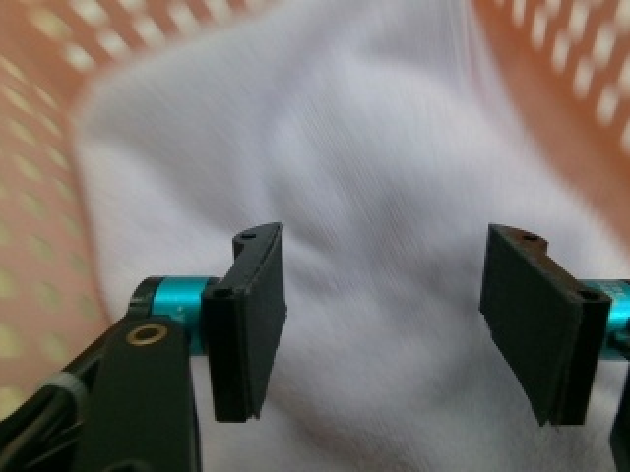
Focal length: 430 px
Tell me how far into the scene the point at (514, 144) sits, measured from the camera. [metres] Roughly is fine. Roughly 0.20 meters from the viewpoint.
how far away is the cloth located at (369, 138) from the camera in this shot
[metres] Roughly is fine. I'd say 0.19 meters.
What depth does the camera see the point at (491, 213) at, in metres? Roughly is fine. I'd estimate 0.18 meters.
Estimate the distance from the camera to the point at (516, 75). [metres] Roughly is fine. Around 0.20 meters.
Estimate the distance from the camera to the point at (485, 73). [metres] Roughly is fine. The depth is 0.21 meters.
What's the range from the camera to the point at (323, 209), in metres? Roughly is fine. It's about 0.19 meters away.
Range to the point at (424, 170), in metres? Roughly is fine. Estimated at 0.19 meters.
